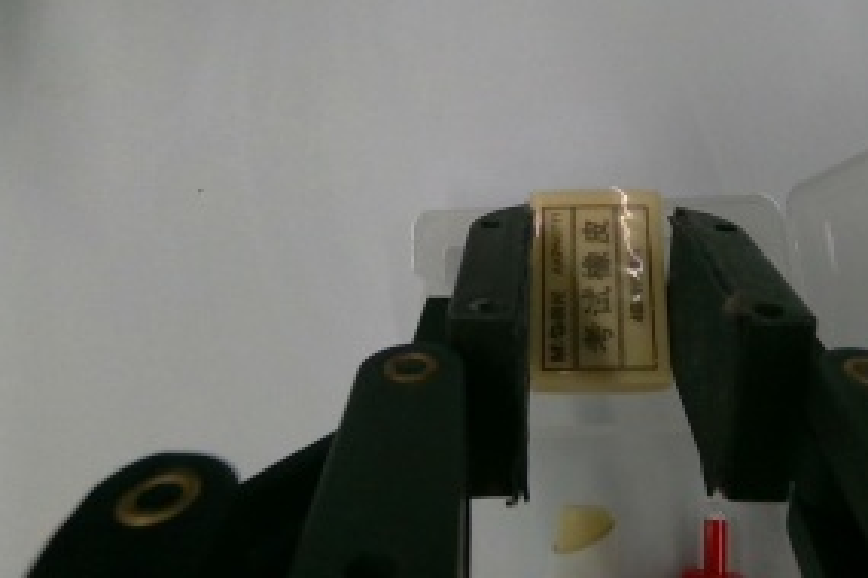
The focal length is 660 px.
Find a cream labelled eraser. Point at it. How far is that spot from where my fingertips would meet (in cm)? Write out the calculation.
Where the fingertips would meet: at (587, 251), depth: about 11.2 cm
Cream labelled eraser: at (601, 339), depth: about 8.6 cm
Ahead = object depth - fingertip depth = 8.6 - 11.2 = -2.6 cm
Right of the fingertips: about 0.0 cm
Down from the fingertips: about 1.0 cm
Total distance = sqrt(ahead^2 + right^2 + down^2) = sqrt((-2.6)^2 + 0.0^2 + 1.0^2) = 2.8 cm
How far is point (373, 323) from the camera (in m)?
0.146
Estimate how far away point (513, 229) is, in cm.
8.9
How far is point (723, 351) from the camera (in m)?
0.070
